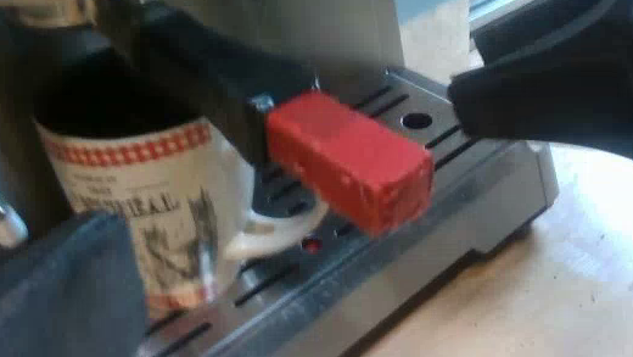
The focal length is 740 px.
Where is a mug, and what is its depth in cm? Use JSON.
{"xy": [130, 152], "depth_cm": 26.9}
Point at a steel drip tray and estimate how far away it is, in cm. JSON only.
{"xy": [312, 299], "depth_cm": 33.0}
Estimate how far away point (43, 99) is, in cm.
30.6
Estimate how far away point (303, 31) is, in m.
0.46
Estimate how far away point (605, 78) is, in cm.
21.1
